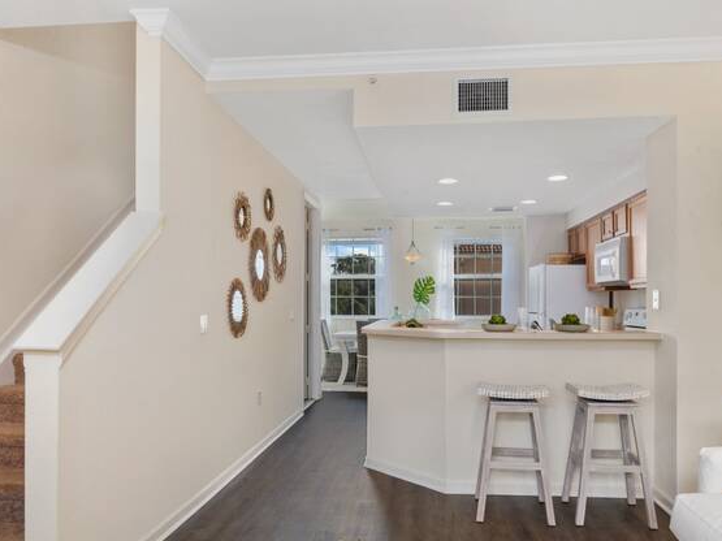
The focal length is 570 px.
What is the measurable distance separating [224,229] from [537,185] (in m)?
2.86

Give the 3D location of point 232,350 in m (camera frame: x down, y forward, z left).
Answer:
(0.55, 3.97, 0.89)

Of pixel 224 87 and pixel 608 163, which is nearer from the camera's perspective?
pixel 224 87

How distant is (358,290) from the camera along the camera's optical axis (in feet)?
27.9

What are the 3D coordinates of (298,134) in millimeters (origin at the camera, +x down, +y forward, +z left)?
(-1030, 4341, 472)

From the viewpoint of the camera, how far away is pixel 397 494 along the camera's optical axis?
11.7 ft

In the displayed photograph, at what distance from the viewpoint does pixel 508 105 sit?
10.7 ft

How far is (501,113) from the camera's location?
3.28m

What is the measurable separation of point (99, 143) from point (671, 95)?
12.6 feet

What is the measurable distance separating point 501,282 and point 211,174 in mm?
5440

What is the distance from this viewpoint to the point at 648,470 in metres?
3.22

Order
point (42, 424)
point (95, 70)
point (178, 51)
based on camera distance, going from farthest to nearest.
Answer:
point (95, 70), point (178, 51), point (42, 424)

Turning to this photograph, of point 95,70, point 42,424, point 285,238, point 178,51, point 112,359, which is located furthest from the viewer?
point 285,238

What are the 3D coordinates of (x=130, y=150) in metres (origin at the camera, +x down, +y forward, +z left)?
(-0.89, 4.28, 1.71)

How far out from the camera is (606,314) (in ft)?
12.5

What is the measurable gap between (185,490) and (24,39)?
300cm

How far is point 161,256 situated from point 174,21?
122cm

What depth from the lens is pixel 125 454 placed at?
8.60ft

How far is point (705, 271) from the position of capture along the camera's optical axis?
10.5ft

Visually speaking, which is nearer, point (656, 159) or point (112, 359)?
point (112, 359)

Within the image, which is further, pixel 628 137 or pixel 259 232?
pixel 259 232

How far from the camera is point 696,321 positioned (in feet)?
10.4

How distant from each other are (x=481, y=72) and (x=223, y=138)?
1.73 m
